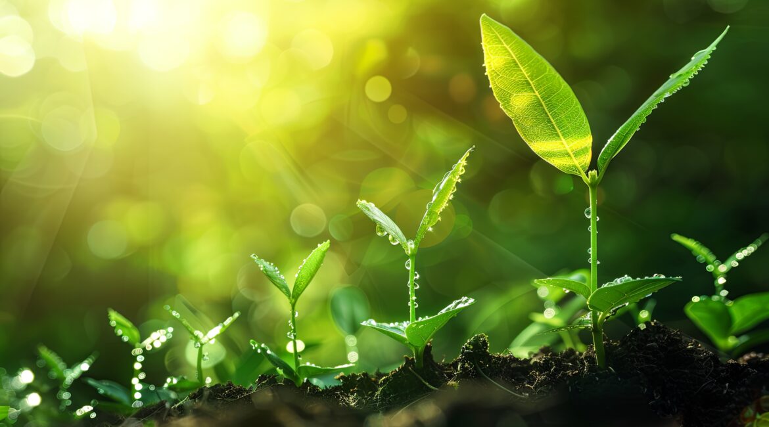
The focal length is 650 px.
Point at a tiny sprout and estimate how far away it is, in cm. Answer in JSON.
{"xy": [573, 144], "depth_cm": 14.8}
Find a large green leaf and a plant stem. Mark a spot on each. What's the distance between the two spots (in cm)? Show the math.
Large green leaf: pixel (536, 99), depth ≈ 14.3 cm
Plant stem: pixel (595, 275), depth ≈ 14.8 cm
Gap across the image ≈ 4.2 cm
Depth gap = 14.8 - 14.3 = 0.5 cm
Distance = sqrt(gap across the image^2 + depth gap^2) = sqrt(4.2^2 + 0.5^2) = 4.2 cm
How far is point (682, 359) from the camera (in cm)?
15.8
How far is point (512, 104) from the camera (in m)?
0.144
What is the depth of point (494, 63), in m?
0.139
